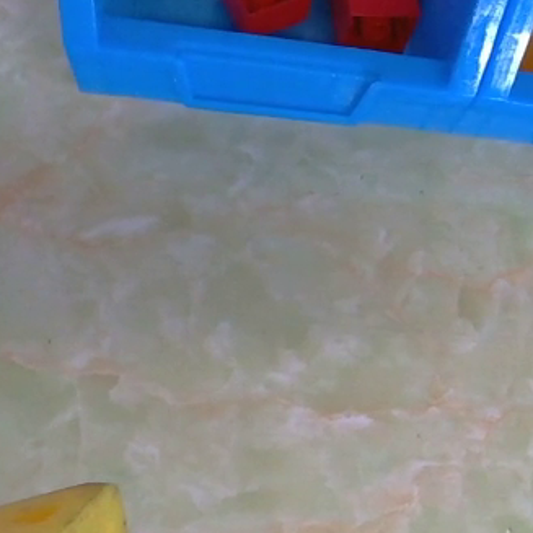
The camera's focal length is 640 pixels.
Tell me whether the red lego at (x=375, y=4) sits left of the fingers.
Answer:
No
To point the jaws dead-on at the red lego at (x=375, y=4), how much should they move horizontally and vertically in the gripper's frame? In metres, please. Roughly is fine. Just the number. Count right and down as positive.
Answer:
[0.01, -0.04]
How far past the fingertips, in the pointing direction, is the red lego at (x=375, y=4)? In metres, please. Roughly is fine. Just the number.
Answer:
0.23
